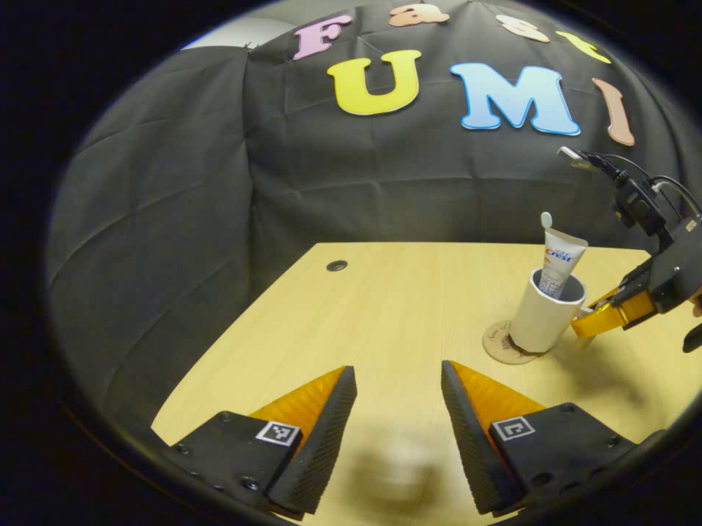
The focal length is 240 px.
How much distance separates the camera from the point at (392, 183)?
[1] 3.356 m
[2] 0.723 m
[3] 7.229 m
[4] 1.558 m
2
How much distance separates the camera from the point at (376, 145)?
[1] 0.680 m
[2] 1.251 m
1
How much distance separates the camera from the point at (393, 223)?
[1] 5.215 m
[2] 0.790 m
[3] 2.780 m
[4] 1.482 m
2
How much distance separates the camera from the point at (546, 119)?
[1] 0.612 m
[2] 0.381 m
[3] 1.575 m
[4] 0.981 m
2
